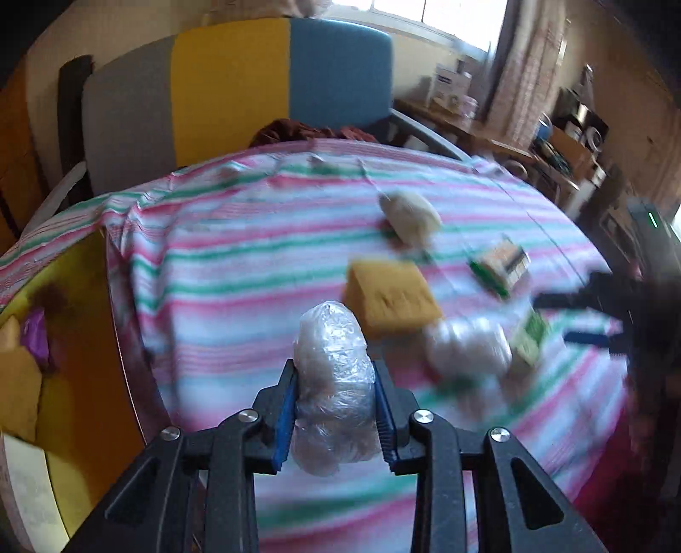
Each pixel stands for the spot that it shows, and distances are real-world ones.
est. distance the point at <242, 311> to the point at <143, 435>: 13 cm.
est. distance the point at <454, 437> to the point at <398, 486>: 10 cm.
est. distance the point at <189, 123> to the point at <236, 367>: 82 cm.
